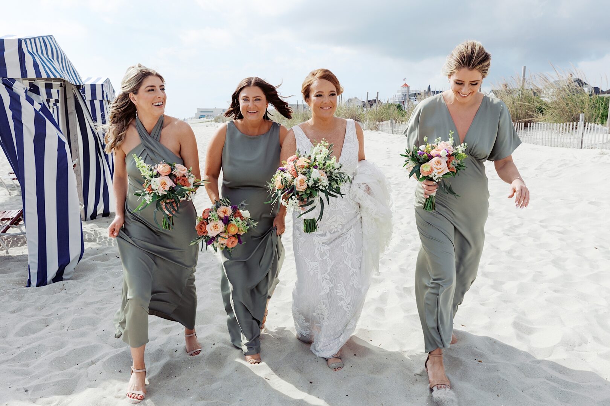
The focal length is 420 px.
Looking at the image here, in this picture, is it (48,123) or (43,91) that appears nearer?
(48,123)

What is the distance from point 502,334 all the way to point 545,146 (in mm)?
12667

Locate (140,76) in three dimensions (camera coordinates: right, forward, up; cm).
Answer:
(-133, 343, 102)

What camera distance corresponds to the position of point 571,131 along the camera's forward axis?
1362 cm

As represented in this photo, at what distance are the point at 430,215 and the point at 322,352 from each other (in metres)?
1.48

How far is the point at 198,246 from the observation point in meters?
3.67

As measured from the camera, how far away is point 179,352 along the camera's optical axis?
152 inches

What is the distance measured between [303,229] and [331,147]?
71 centimetres

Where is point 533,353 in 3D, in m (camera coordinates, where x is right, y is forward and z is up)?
(1.96, 3.64, -1.30)

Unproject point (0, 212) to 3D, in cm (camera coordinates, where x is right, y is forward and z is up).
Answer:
(-559, 778, -18)

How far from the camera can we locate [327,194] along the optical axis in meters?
3.20

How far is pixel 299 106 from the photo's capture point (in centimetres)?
4231

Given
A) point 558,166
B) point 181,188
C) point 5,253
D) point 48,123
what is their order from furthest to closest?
point 558,166
point 5,253
point 48,123
point 181,188

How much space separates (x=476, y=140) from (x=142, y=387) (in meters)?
3.20

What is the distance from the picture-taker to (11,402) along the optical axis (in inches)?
127

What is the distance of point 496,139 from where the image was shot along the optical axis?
3.39m

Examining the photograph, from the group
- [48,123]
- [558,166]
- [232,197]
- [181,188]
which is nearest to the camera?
[181,188]

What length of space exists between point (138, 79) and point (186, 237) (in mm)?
1344

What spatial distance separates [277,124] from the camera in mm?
3852

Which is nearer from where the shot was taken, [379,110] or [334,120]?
[334,120]

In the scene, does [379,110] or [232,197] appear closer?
[232,197]

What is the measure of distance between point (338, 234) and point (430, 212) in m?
0.78

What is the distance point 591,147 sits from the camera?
42.1 feet
